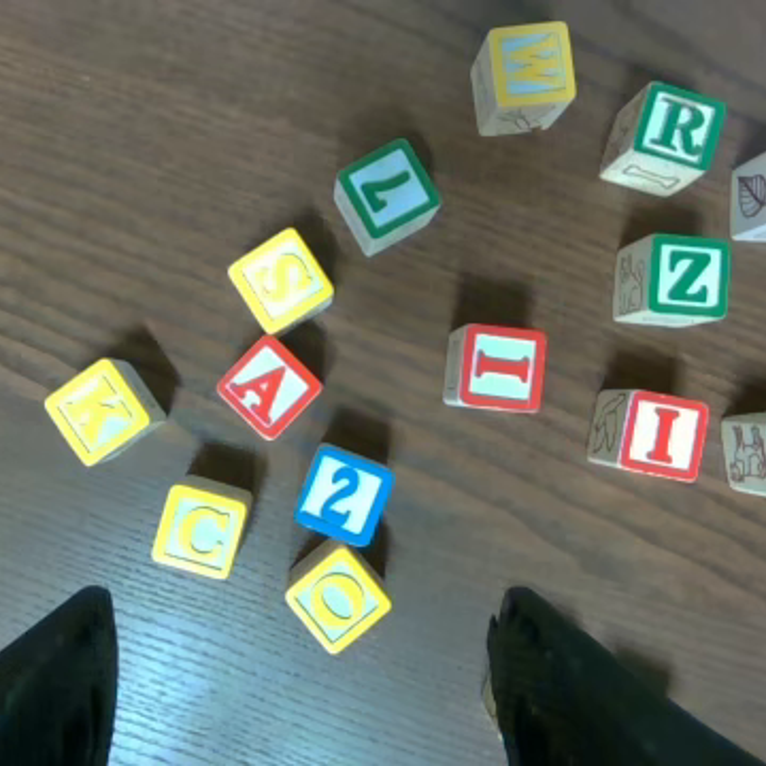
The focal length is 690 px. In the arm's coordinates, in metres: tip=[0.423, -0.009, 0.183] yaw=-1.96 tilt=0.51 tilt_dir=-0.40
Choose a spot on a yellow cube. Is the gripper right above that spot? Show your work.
Yellow cube: pixel (277, 275)
Where the gripper would land: (291, 488)
Offset right in the image ≈ -0.006 m
Offset up in the image ≈ 0.082 m
Image right, in the arm's axes = (cos(yaw), sin(yaw)) = (cos(-1.96), sin(-1.96)) = (-0.379, -0.925)
Image up, in the arm's axes = (-sin(yaw), cos(yaw)) = (0.925, -0.379)
Move = offset right × image right + offset up × image up = -0.006 × (-0.379, -0.925) + 0.082 × (0.925, -0.379) = (0.078, -0.026) m
Target = tip + move = (0.423, -0.009) + (0.078, -0.026) = (0.501, -0.035) m
Distance to move = √(0.078² + (-0.026)²) = 0.082 m
Lined up (within 0.02 m)? 0.082 ≥ 0.02, so no
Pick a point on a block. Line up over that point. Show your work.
Block: pixel (386, 194)
Where the gripper would land: (291, 488)
Offset right in the image ≈ 0.034 m
Offset up in the image ≈ 0.112 m
Image right, in the arm's axes = (cos(yaw), sin(yaw)) = (cos(-1.96), sin(-1.96)) = (-0.379, -0.925)
Image up, in the arm's axes = (-sin(yaw), cos(yaw)) = (0.925, -0.379)
Move = offset right × image right + offset up × image up = 0.034 × (-0.379, -0.925) + 0.112 × (0.925, -0.379) = (0.091, -0.074) m
Target = tip + move = (0.423, -0.009) + (0.091, -0.074) = (0.514, -0.083) m
Distance to move = √(0.091² + (-0.074)²) = 0.117 m
Lined up before moving (within 0.02 m)? 0.117 ≥ 0.02, so no
